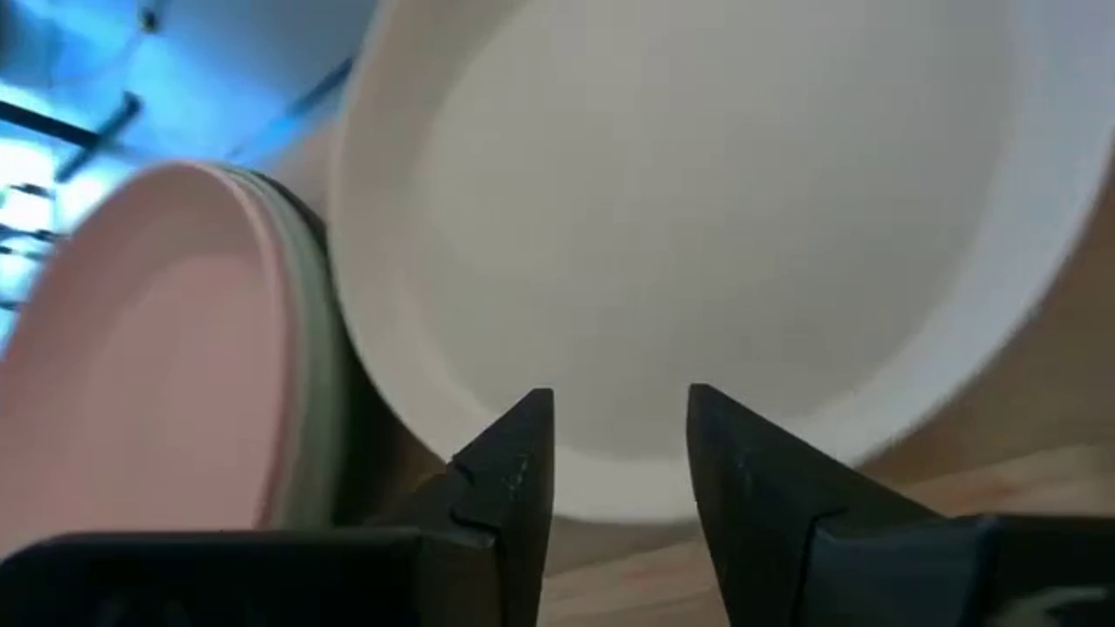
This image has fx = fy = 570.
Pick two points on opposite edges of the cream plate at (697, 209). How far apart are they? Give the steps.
Real size ~ 17.8 cm
Edge pixels: (333, 262), (1061, 262)
Apparent size = 1061 - 333 = 728 px
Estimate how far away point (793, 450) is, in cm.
7.6
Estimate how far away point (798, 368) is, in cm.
14.0
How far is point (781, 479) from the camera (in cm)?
6.8
